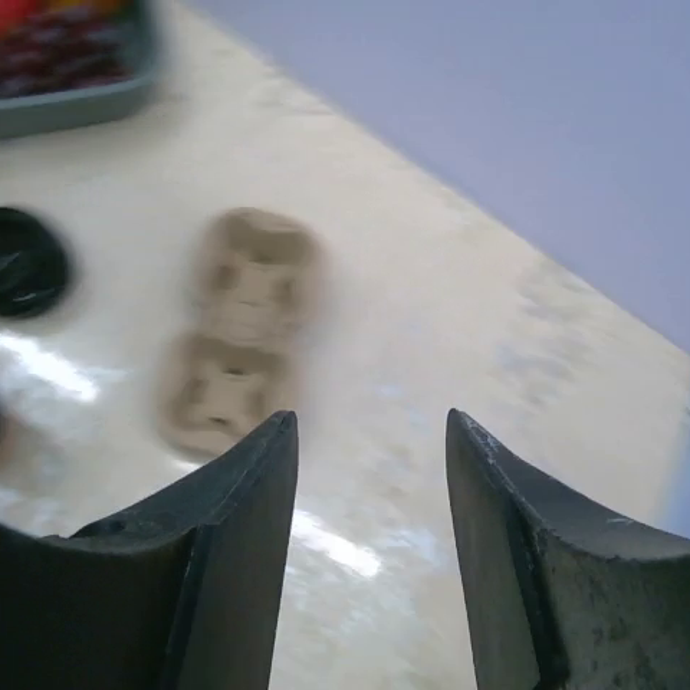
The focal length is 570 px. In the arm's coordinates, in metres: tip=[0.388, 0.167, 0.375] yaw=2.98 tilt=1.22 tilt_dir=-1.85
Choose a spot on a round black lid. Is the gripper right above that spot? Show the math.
Round black lid: at (10, 265)
Spot straight below the gripper: (250, 505)
Offset right in the image ~ -0.208 m
Offset up in the image ~ 0.185 m
Image right, in the arm's axes = (cos(yaw), sin(yaw)) = (cos(2.98), sin(2.98)) = (-0.987, 0.161)
Image up, in the arm's axes = (-sin(yaw), cos(yaw)) = (-0.161, -0.987)
Move = offset right * image right + offset up * image up = -0.208 * (-0.987, 0.161) + 0.185 * (-0.161, -0.987) = (0.176, -0.216) m
Target = tip + move = (0.388, 0.167) + (0.176, -0.216) = (0.564, -0.049) m
Length of the move = sqrt(0.176**2 + (-0.216)**2) = 0.279 m
Lined up (within 0.02 m)? 0.279 >= 0.02, so no
